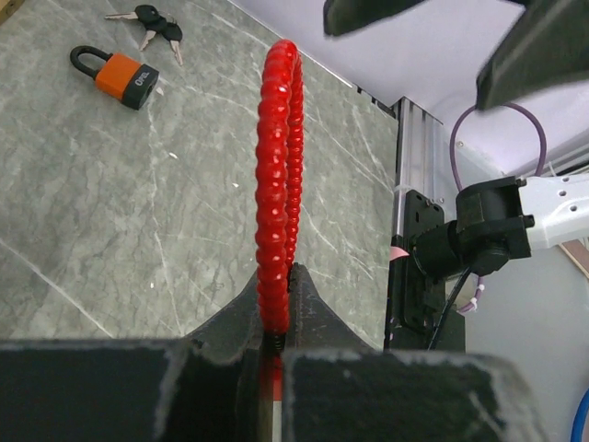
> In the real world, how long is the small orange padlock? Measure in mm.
76 mm.
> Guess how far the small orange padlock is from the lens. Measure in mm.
362 mm.
